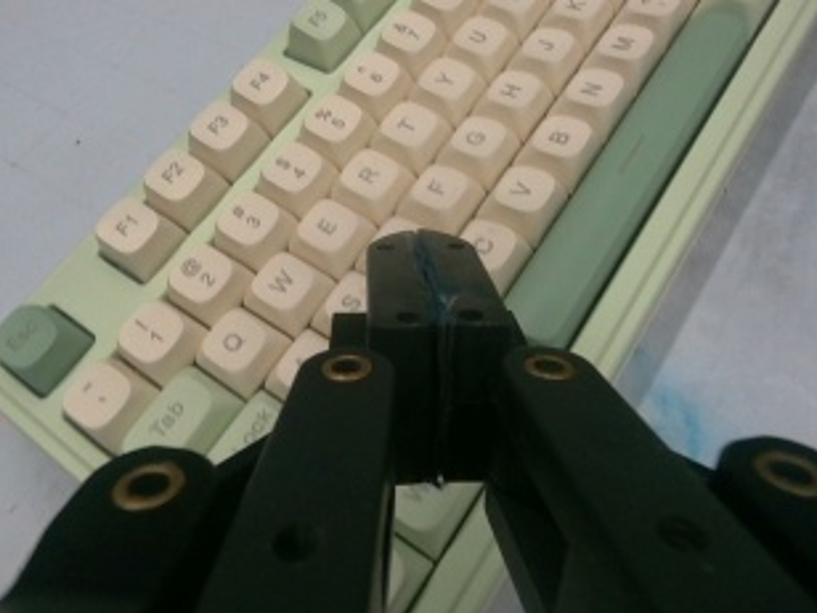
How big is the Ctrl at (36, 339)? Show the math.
Real size ≈ 2.0 cm
Edges: (11, 314), (68, 370)
Size in pixels = √((68 - 11)² + (370 - 314)²) = 80 px
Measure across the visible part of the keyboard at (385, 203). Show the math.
Real size ≈ 19.7 cm
Edges: (49, 278), (756, 121)
Size in pixels = √((756 - 49)² + (278 - 121)²) = 724 px
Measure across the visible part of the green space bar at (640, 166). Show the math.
Real size ≈ 1.6 cm
Edges: (609, 147), (665, 182)
Size in pixels = √((665 - 609)² + (182 - 147)²) = 66 px
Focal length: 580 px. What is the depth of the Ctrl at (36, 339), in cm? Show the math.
Distance from the camera = focal length · real size / size in pixels = 580 · 2.0 / 80 = 14.5 cm
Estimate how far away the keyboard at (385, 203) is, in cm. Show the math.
Distance from the camera = focal length · real size / size in pixels = 580 · 19.7 / 724 = 15.8 cm
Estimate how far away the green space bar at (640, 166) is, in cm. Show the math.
Distance from the camera = focal length · real size / size in pixels = 580 · 1.6 / 66 = 14.1 cm
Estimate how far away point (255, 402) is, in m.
0.132
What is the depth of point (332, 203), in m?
0.150
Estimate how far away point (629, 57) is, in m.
0.155
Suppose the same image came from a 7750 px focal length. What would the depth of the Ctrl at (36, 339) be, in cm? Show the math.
Distance from the camera = focal length · real size / size in pixels = 7750 · 2.0 / 80 = 193.8 cm
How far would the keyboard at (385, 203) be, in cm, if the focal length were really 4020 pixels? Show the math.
Distance from the camera = focal length · real size / size in pixels = 4020 · 19.7 / 724 = 109.4 cm
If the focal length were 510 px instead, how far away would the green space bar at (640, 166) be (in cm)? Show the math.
Distance from the camera = focal length · real size / size in pixels = 510 · 1.6 / 66 = 12.4 cm
